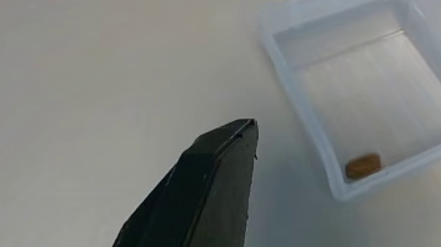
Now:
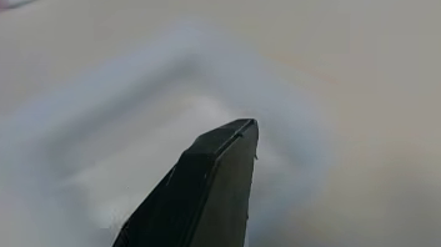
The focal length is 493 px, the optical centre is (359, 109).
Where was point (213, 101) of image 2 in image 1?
[400, 39]
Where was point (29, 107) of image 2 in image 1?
out of view
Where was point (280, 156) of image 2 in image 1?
out of view
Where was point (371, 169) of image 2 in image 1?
out of view
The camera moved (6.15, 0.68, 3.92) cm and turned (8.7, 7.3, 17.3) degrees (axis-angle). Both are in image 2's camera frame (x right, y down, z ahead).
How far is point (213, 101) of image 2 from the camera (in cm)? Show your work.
Same point in image 1: (400, 39)
Lens distortion: small
Corrected for the turn = (400, 39) rotated by (-8.7, -7.3, -17.3) degrees = (327, 114)
Parallax in x = 327 - 213 = 114 px
Pixels from centre = 327 - 359 = -32 px
Depth = (focal length · move right - pixels from centre · move ahead) / parallax = (493 · 6.15 - (-32) · 3.92) / 114 = (3031.95 - (-125.44)) / 114 = 3157.39 / 114 = 27.7 cm
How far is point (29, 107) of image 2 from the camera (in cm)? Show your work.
Same point in image 1: out of view, so can't triangulate
Depth ≈ 28.4 cm
